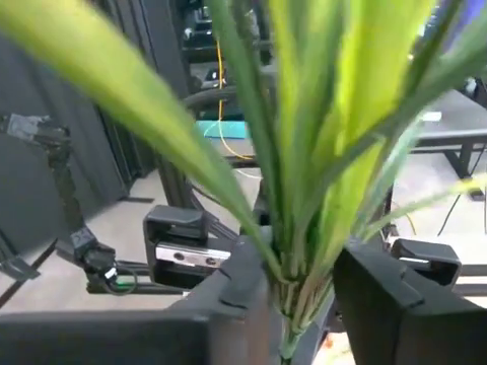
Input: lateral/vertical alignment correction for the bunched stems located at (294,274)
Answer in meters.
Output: 0.005 m left, 0.005 m down
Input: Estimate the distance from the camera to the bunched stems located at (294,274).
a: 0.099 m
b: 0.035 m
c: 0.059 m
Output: a
